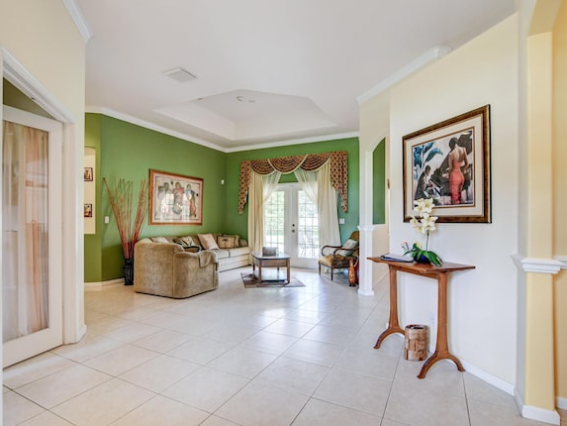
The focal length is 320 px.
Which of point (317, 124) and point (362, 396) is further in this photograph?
point (317, 124)

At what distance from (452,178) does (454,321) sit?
4.13 feet

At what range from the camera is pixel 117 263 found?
224 inches

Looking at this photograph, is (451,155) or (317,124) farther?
(317,124)

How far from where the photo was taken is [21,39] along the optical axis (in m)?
2.04

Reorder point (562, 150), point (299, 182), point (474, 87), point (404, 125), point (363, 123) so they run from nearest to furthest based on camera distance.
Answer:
point (562, 150) < point (474, 87) < point (404, 125) < point (363, 123) < point (299, 182)

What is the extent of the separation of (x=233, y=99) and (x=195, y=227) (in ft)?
10.2

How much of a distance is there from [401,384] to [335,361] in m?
0.58

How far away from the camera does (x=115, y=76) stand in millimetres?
4254

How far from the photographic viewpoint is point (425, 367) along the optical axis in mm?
2607

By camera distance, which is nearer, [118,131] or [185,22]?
[185,22]

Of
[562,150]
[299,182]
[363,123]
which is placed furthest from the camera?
[299,182]

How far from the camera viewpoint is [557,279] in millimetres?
2173

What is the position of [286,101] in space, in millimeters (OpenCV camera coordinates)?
(51, -2209, 6277)

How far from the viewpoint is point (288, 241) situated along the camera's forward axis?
7.88m

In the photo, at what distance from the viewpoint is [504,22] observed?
2452 millimetres

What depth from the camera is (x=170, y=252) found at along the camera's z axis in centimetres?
487

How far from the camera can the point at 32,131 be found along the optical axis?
2.80 meters

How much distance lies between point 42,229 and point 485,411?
3.88 meters

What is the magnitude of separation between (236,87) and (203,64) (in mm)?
743

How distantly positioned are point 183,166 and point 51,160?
4.25 meters

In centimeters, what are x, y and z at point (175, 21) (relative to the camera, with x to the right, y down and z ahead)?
(-107, -189, 309)

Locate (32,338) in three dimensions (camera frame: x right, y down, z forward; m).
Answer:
(-2.26, 1.12, 2.78)
